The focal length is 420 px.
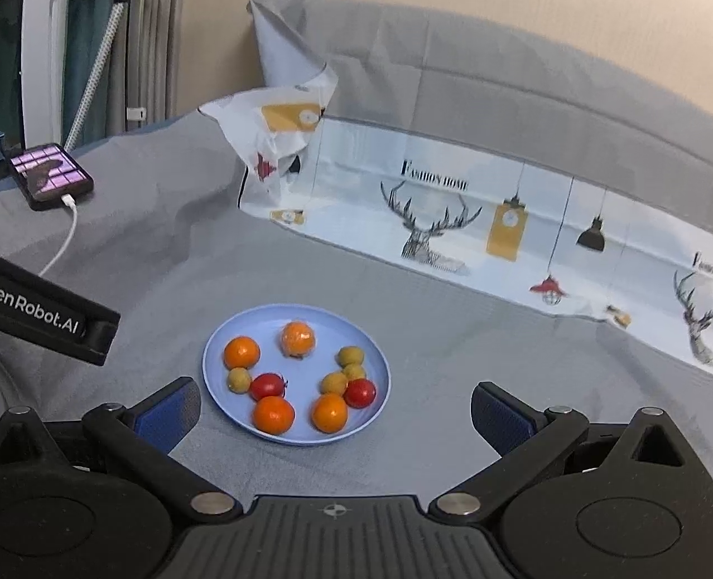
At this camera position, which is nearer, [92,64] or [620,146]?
[620,146]

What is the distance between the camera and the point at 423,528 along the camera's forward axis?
0.053m

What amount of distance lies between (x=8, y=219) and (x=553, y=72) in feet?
2.699

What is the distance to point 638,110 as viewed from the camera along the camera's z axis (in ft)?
1.912

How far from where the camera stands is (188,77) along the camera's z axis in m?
0.995

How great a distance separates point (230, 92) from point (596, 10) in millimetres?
911

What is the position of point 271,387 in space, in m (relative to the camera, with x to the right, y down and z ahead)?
(-0.081, 0.094, 0.389)

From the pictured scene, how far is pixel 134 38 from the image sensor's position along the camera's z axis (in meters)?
0.717

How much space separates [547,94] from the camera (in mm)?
626

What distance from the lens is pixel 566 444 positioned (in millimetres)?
74

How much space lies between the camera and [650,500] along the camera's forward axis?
0.164ft

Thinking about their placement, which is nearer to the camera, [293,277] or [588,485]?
[588,485]

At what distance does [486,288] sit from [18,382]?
2.131 ft

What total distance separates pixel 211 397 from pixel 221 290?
185 mm

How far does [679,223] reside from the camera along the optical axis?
1.992 ft

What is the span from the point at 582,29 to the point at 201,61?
94.9cm

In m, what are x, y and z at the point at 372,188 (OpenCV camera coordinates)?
(0.031, -0.191, 0.771)

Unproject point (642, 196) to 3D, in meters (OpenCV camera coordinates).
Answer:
(0.529, -0.167, 0.623)

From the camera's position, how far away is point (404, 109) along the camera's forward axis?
27.66 inches

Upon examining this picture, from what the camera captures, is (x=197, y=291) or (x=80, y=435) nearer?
(x=80, y=435)

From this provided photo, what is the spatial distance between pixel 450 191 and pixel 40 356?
0.678 metres

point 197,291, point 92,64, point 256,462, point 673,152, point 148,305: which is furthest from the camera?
point 92,64

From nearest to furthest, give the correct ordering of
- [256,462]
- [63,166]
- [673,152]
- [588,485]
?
[588,485] < [256,462] < [63,166] < [673,152]
